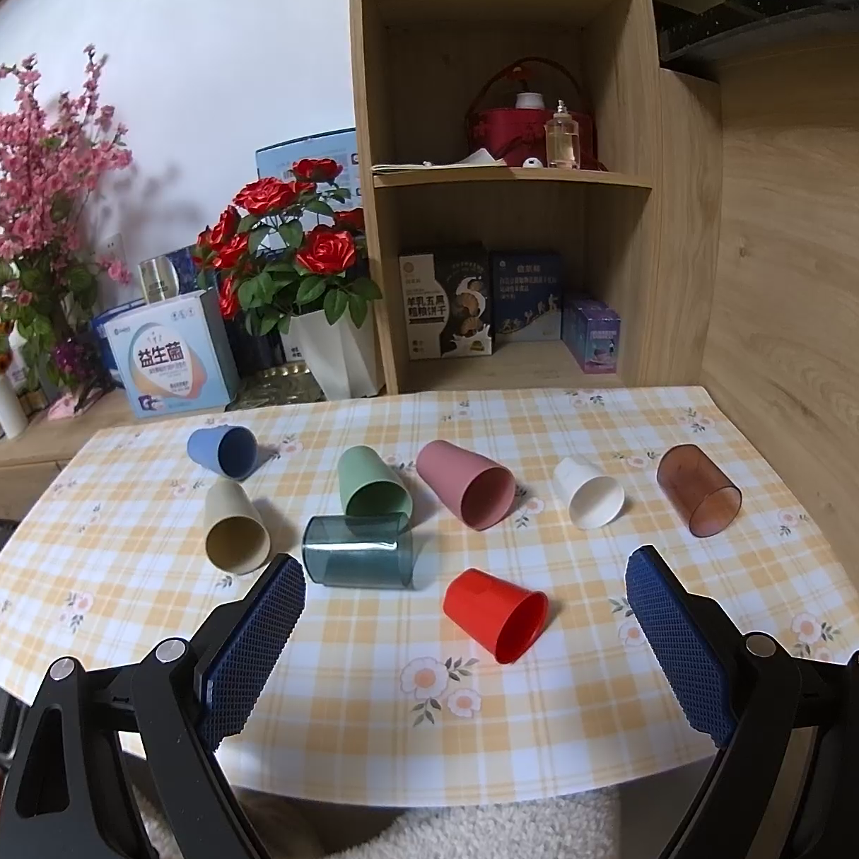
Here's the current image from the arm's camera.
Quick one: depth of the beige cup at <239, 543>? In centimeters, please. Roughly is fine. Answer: 43 centimeters.
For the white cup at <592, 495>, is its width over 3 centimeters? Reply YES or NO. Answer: YES.
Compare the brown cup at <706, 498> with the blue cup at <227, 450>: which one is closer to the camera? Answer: The brown cup, it seems.
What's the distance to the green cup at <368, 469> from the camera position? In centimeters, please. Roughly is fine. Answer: Maybe 44 centimeters.
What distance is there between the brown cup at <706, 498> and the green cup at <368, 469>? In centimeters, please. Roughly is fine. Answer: approx 35 centimeters
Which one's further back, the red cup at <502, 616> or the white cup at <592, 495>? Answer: Probably the white cup.
